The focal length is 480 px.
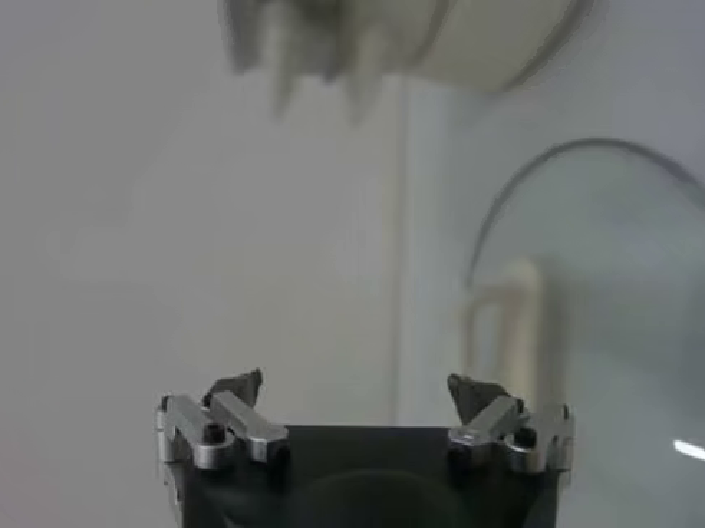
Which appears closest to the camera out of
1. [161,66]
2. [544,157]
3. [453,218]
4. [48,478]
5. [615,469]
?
[615,469]

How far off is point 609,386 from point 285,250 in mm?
448

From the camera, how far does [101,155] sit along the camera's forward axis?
0.592 meters

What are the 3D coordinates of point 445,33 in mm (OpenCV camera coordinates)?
(56, -140, 291)

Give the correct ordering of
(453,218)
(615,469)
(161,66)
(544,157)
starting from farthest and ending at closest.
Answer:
(161,66) → (453,218) → (544,157) → (615,469)

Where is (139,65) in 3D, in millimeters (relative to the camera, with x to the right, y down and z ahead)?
(-281, -262, 616)

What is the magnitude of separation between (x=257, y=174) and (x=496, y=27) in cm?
41.5

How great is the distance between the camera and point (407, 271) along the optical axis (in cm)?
59.7

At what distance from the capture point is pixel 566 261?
307 millimetres

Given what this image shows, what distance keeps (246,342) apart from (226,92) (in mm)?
338

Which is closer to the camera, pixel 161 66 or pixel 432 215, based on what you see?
pixel 432 215

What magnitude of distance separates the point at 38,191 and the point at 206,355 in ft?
0.951

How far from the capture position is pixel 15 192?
0.563 m

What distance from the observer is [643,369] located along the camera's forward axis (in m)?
0.247

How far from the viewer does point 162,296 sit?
0.598 m

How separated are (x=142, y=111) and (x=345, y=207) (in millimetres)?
295

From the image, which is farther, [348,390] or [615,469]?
[348,390]

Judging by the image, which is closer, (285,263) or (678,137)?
(678,137)

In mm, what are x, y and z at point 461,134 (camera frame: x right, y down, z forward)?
(103, -123, 456)

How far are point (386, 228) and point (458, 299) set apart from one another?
0.235 m

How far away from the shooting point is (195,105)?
0.628 metres

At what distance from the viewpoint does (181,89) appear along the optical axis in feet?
2.054

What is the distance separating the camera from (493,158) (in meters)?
0.399
